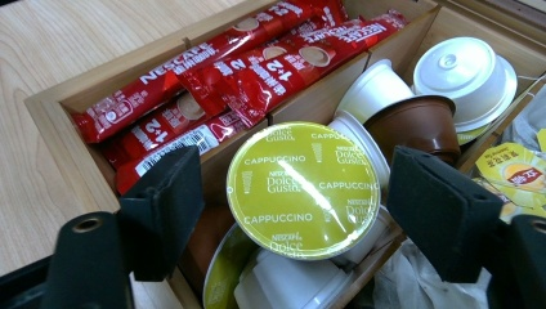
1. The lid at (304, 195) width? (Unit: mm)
52 millimetres
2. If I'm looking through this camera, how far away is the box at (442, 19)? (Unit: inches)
6.8 inches
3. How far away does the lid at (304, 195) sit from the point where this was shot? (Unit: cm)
9.4 centimetres
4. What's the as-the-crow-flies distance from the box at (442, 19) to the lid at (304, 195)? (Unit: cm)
15.7 centimetres
